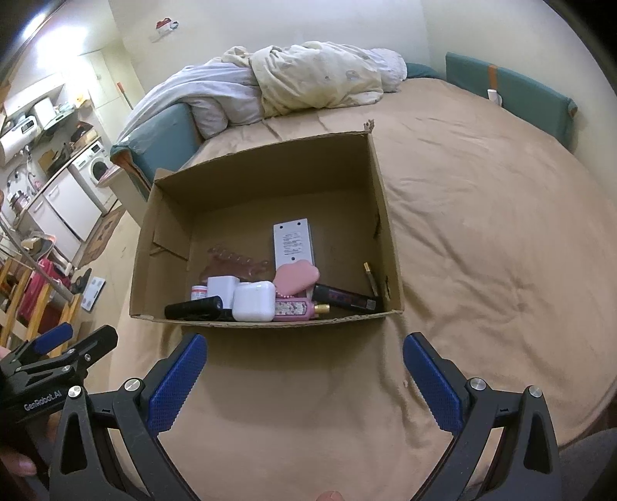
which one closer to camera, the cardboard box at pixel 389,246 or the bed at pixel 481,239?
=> the cardboard box
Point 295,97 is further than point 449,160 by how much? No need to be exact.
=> 34 centimeters
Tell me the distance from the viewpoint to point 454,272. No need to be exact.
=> 26 centimeters
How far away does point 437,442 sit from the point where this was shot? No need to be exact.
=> 15 centimeters
